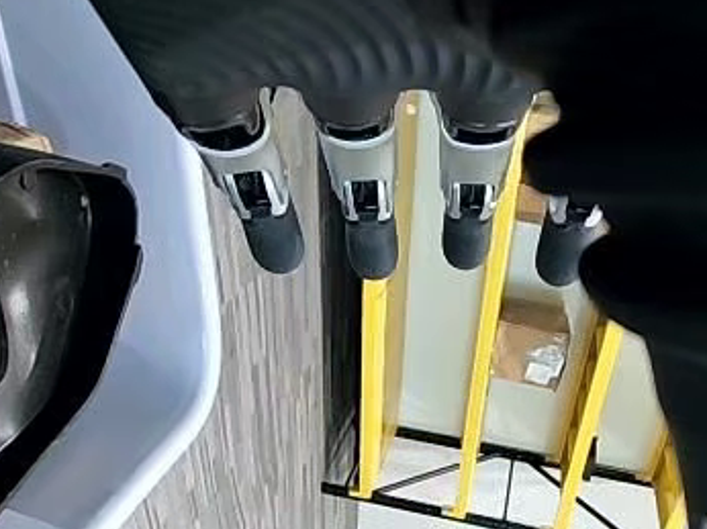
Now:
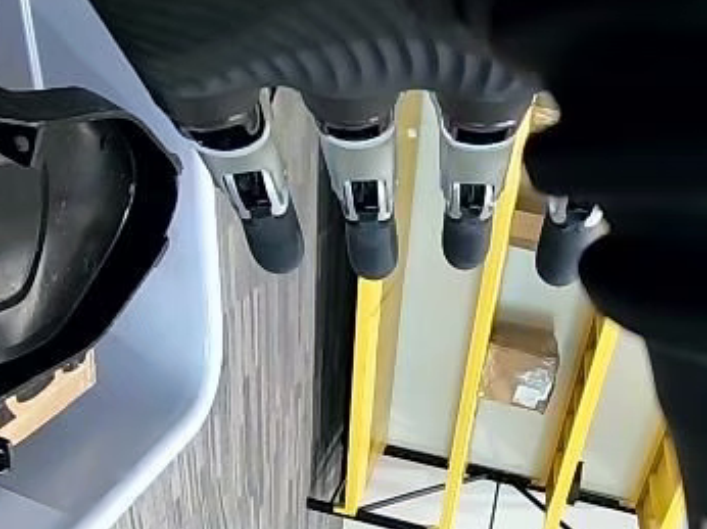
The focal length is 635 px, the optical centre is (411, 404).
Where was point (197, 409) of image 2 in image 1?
[197, 407]
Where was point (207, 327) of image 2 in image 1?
[201, 326]
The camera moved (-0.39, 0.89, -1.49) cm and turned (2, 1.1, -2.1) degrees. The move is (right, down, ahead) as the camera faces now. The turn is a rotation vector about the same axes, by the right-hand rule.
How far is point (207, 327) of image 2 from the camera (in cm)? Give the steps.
Match in image 1: (201, 326)
Lens distortion: small
Corrected for the turn = (201, 326) rotated by (-2, -1.1, 2.1) degrees = (191, 340)
Disparity in x = 191 − 207 = -16 px
Pixels from centre = 191 − 411 = -220 px
Depth = (focal length × move right − pixels from centre × move ahead) ÷ disparity = (635 × (-0.39) − (-220) × (-1.49)) ÷ (-16) = (-247.65 − 327.8) ÷ (-16) = -575.45 ÷ (-16) = 36.0 cm
